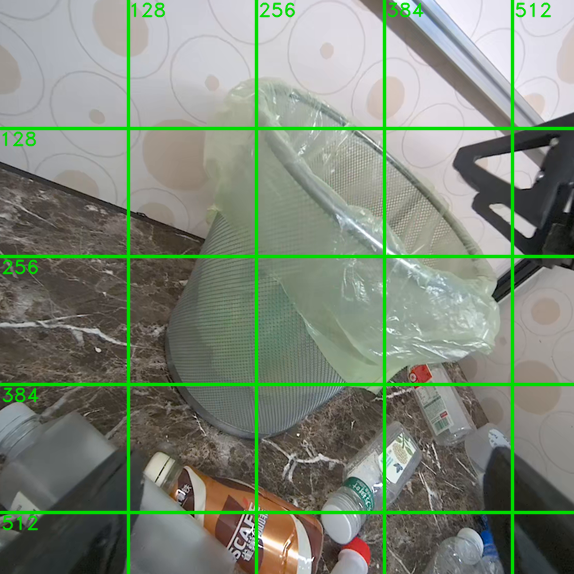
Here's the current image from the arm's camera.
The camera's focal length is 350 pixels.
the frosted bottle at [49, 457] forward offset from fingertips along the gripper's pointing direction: 10cm.
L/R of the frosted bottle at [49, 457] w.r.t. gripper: Left.
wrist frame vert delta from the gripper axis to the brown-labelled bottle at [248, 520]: Down by 22cm.
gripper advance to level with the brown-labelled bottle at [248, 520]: 11cm.
